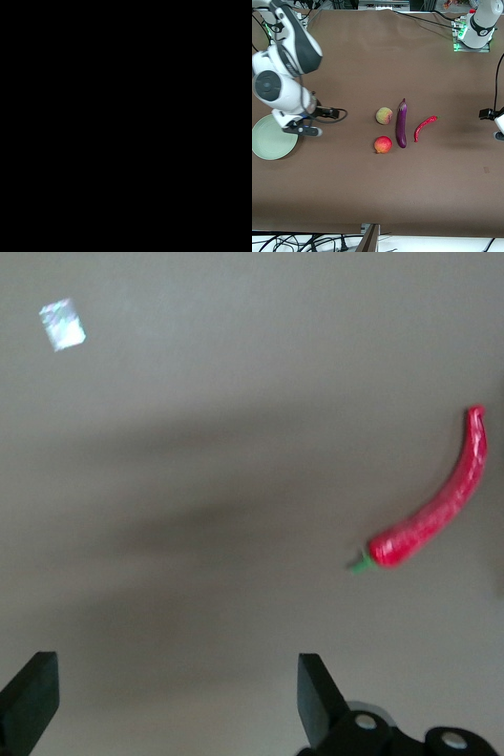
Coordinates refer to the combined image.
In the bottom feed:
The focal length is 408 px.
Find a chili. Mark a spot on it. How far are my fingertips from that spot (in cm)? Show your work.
Where the fingertips would meet: at (179, 662), depth ≈ 16.4 cm
Chili: at (433, 509), depth ≈ 36.2 cm
Forward = object depth - fingertip depth = 36.2 - 16.4 = 19.8 cm
Right of the fingertips ≈ 21.5 cm
Down from the fingertips ≈ -6.1 cm
Total distance = sqrt(forward^2 + right^2 + down^2) = sqrt(19.8^2 + 21.5^2 + (-6.1)^2) = 29.9 cm
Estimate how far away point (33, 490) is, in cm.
35.3
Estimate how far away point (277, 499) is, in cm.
36.7
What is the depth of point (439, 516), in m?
0.36
